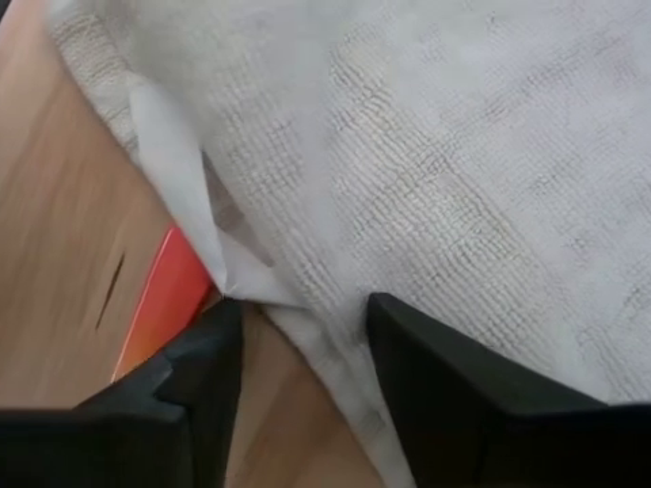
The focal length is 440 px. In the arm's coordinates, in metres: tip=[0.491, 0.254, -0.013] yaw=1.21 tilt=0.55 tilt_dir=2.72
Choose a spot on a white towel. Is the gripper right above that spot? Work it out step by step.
White towel: at (449, 141)
Going straight down, the gripper lands at: (306, 317)
Offset right in the image: about 0.033 m
Offset up in the image: about 0.042 m
Image right, in the arm's axes = (cos(yaw), sin(yaw)) = (cos(1.21), sin(1.21)) = (0.353, 0.936)
Image up, in the arm's axes = (-sin(yaw), cos(yaw)) = (-0.936, 0.353)
Move = offset right * image right + offset up * image up = 0.033 * (0.353, 0.936) + 0.042 * (-0.936, 0.353) = (-0.028, 0.046) m
Goal = tip + move = (0.491, 0.254) + (-0.028, 0.046) = (0.463, 0.300) m
Length of the move = sqrt((-0.028)^2 + 0.046^2) = 0.054 m
Lined up (within 0.02 m)? 0.054 >= 0.02, so no
